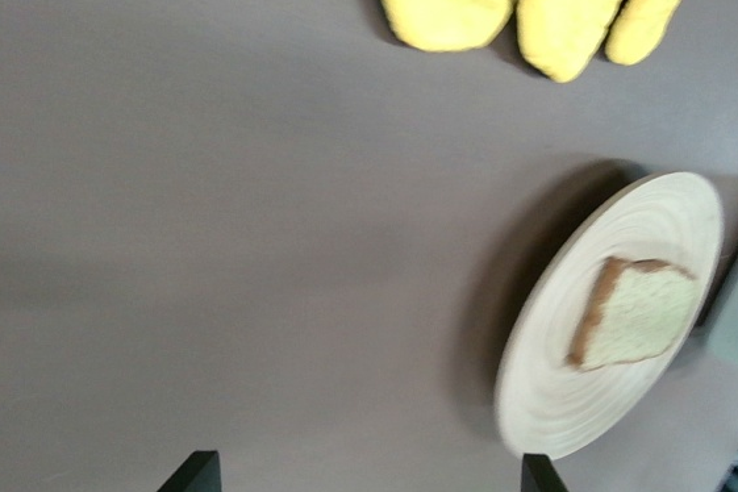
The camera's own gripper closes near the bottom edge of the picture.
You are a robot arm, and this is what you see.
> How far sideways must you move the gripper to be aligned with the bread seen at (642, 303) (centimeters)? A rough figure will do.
right by 24
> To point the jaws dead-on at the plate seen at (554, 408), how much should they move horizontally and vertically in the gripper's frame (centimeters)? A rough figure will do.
right by 16 / down by 8
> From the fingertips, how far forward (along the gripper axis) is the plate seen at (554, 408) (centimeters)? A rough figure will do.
33
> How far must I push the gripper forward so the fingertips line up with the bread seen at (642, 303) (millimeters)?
324
